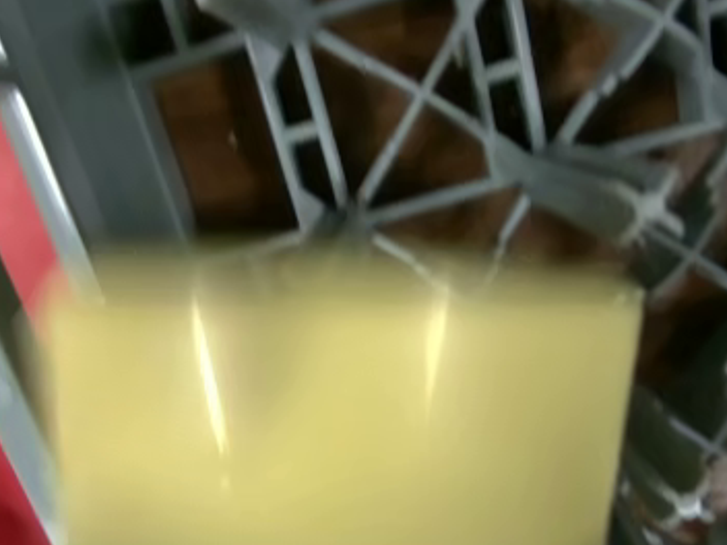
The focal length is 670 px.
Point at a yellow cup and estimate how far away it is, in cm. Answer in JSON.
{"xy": [339, 434], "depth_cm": 6.6}
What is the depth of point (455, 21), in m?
0.17
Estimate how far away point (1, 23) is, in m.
0.13
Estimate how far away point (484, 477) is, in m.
0.07
